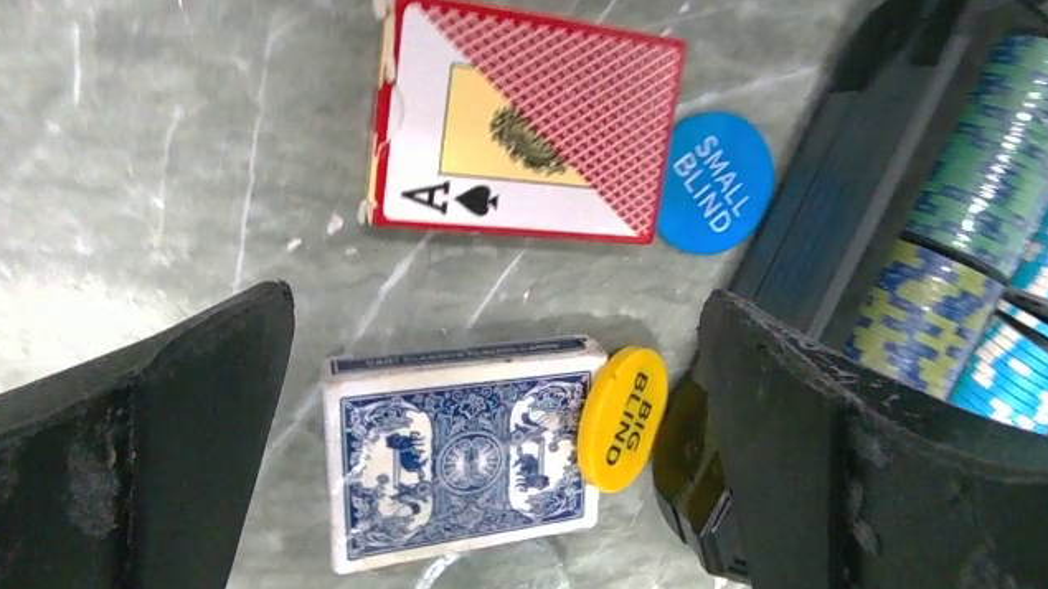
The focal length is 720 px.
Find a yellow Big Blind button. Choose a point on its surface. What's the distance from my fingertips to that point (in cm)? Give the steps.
Where the fingertips would meet: at (492, 297), depth ≈ 14.9 cm
Yellow Big Blind button: at (623, 411), depth ≈ 23.6 cm
Ahead = object depth - fingertip depth = 23.6 - 14.9 = 8.7 cm
Right of the fingertips ≈ 4.0 cm
Down from the fingertips ≈ 4.8 cm
Straight-line distance = √(ahead² + right² + down²) = √(8.7² + 4.0² + 4.8²) = 10.7 cm
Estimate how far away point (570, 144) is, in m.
0.214
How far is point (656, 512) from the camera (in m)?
0.277
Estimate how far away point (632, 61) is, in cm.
21.4
